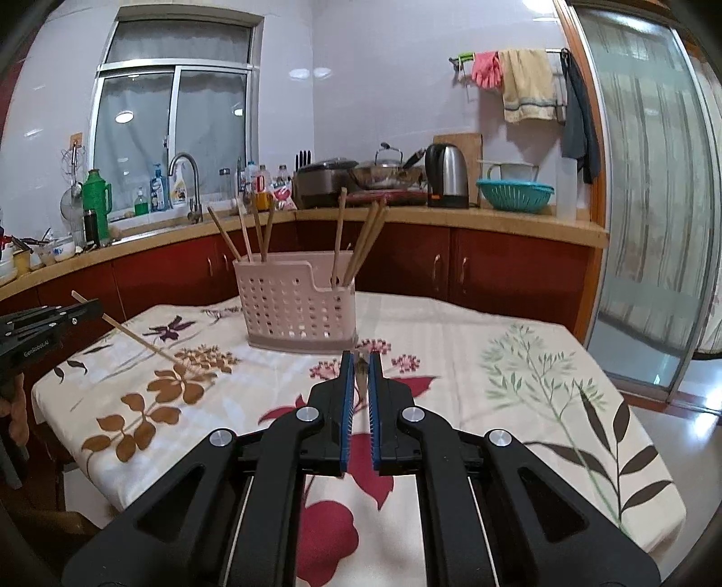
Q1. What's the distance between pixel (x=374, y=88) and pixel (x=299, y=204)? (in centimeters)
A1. 84.3

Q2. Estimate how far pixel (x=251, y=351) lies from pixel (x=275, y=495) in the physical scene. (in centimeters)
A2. 42.6

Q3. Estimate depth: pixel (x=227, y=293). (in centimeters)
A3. 99.2

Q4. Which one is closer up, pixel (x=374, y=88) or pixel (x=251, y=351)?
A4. pixel (x=251, y=351)

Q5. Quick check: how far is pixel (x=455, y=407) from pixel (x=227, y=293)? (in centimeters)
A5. 95.0

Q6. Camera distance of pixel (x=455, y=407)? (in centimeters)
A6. 29.3

